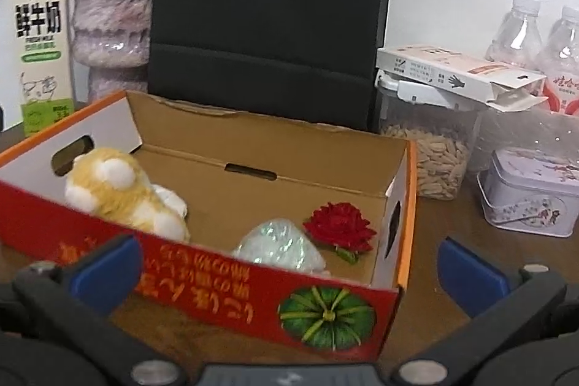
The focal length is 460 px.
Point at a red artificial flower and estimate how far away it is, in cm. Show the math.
Pixel: (341, 221)
Opposite edges: (320, 207), (361, 256)
Apparent size = √((361 − 320)² + (256 − 207)²) = 64 px
True size ≈ 5.4 cm
Depth = focal length × true size ÷ apparent size = 460 × 5.4 ÷ 64 = 38.8 cm
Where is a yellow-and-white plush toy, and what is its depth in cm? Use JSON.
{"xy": [126, 192], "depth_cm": 28.7}
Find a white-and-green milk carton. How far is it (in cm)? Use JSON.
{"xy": [43, 44], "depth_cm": 48.0}
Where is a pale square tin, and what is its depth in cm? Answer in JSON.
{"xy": [533, 192], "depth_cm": 39.9}
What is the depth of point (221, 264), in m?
0.254
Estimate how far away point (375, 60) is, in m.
0.420
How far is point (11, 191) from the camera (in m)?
0.287
